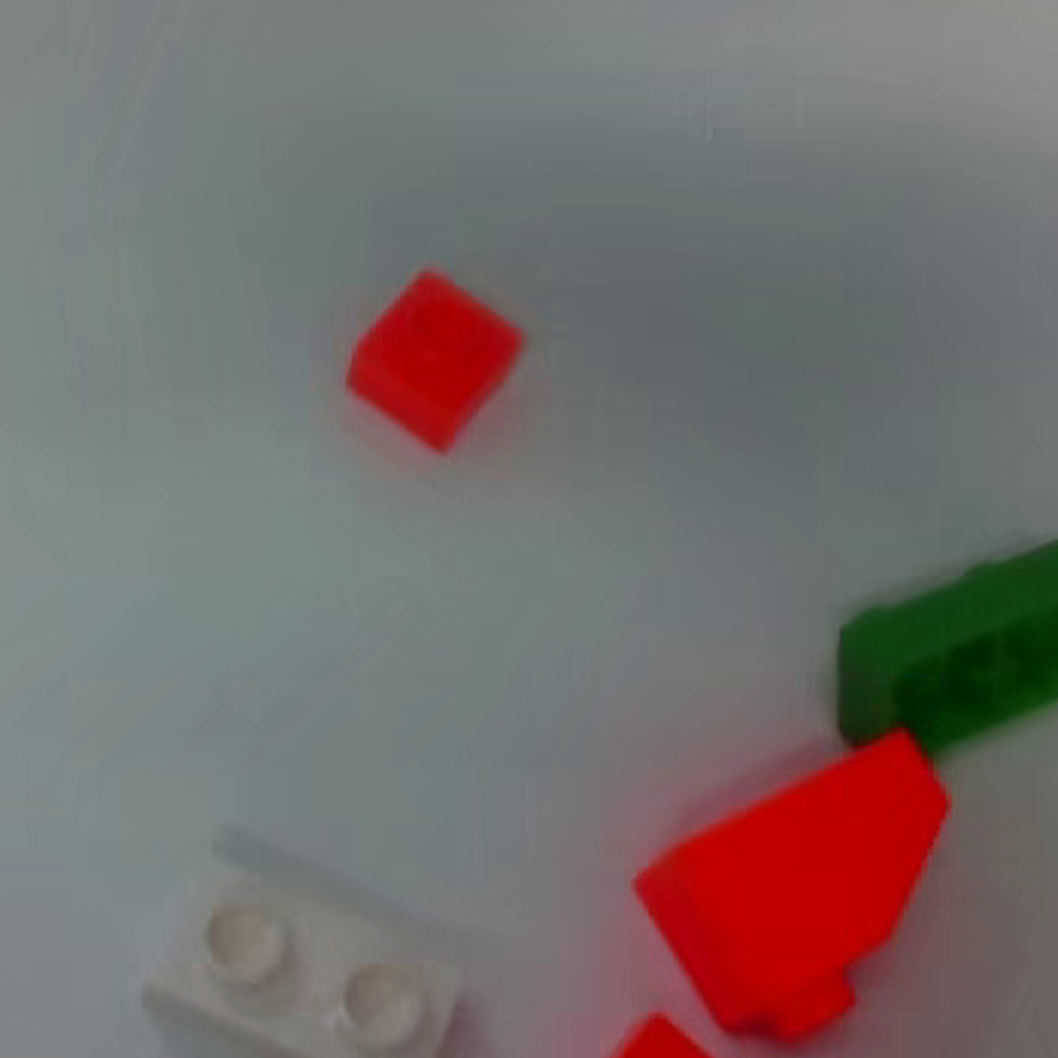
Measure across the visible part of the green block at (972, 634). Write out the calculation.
Actual size ≈ 1.7 cm
Endpoints: (952, 583), (1006, 719)
Apparent size = √((1006 - 952)² + (719 - 583)²) = 146 px
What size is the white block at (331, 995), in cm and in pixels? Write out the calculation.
Actual size ≈ 3.0 cm
Endpoints: (180, 927), (440, 1045)
Apparent size = √((440 - 180)² + (1045 - 927)²) = 286 px
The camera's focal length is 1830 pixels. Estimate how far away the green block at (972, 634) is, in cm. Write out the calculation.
Depth = focal length · actual size / apparent size = 1830 · 1.7 / 146 = 21.3 cm
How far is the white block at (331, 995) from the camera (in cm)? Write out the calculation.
Depth = focal length · actual size / apparent size = 1830 · 3.0 / 286 = 19.2 cm
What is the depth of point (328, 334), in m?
0.235
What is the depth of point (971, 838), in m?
0.215
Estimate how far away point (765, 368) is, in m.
0.239
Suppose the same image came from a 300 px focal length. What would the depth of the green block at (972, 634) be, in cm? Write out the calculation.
Depth = focal length · actual size / apparent size = 300 · 1.7 / 146 = 3.5 cm
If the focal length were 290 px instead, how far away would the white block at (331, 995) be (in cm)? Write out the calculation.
Depth = focal length · actual size / apparent size = 290 · 3.0 / 286 = 3.0 cm
